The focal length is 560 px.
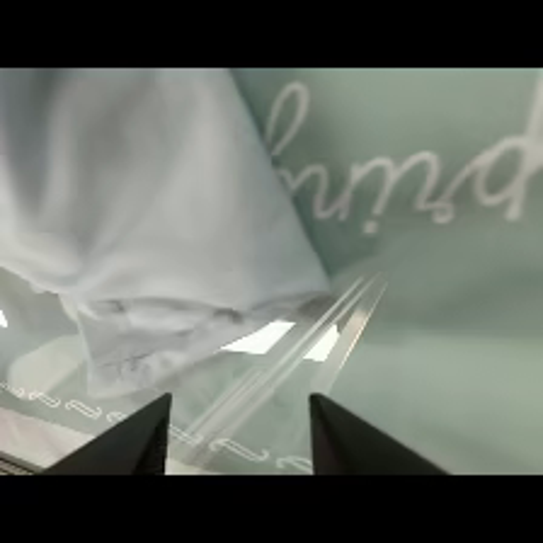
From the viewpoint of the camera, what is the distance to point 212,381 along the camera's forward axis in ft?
0.785

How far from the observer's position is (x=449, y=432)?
7.08 inches

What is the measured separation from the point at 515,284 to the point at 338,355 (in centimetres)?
6.4

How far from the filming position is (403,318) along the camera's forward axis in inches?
6.61

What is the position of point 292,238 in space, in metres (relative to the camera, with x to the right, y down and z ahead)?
(0.018, -0.020, 0.174)

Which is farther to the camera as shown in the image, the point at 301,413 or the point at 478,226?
the point at 301,413

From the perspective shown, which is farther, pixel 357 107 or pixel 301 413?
pixel 301 413

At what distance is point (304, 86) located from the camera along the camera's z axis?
149mm

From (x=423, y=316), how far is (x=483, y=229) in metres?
0.033

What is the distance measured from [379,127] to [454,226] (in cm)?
3.2

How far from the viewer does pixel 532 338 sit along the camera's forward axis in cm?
14.8

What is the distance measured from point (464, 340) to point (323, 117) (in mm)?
75

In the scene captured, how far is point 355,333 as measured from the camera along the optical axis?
181 mm

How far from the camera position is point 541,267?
13.8 cm

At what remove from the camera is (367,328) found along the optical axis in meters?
0.178

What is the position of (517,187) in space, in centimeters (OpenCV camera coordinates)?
(6.6, -2.7, 13.2)

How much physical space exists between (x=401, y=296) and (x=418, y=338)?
14mm

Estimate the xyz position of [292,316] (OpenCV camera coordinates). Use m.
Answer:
(0.020, 0.005, 0.193)

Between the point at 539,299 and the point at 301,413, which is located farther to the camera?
the point at 301,413

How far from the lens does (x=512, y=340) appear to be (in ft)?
0.497

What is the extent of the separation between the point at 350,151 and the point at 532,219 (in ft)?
0.159
